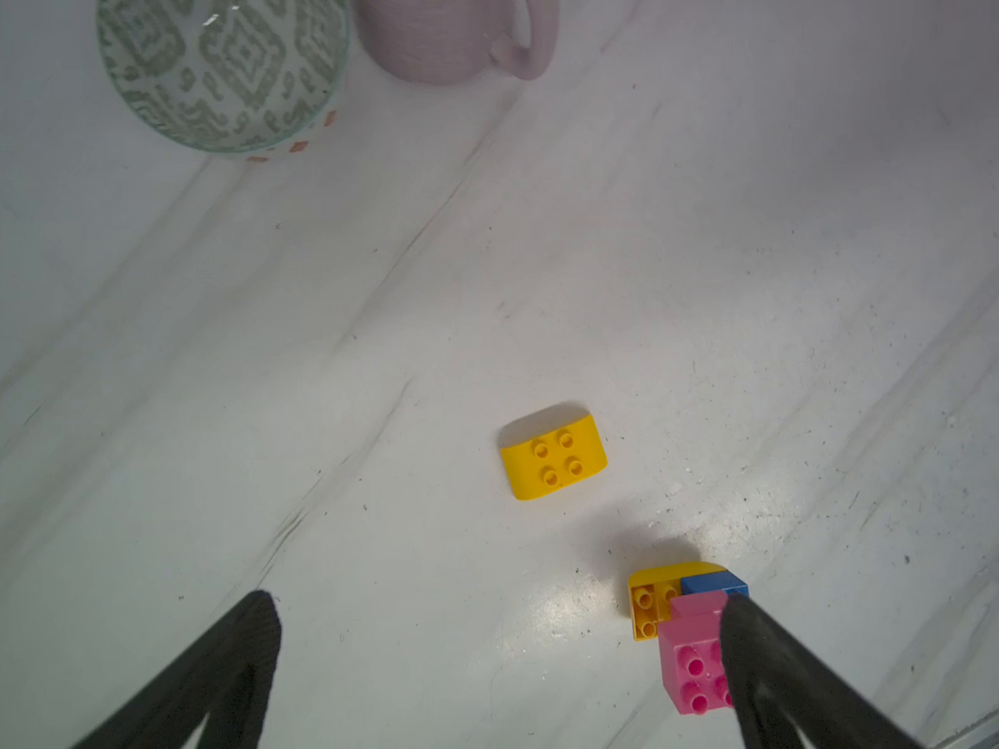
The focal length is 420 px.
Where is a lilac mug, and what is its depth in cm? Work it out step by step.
Position in the image: (429, 40)
Edges: (362, 42), (556, 42)
Span in pixels = 556 - 362 = 194 px
Actual span ≈ 10.9 cm
Depth = focal length × actual span / span in pixels = 420 × 10.9 / 194 = 23.6 cm
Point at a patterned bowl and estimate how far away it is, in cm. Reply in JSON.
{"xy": [226, 71], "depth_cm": 23.3}
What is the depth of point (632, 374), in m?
0.270
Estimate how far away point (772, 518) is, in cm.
27.7
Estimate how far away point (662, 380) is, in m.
0.271
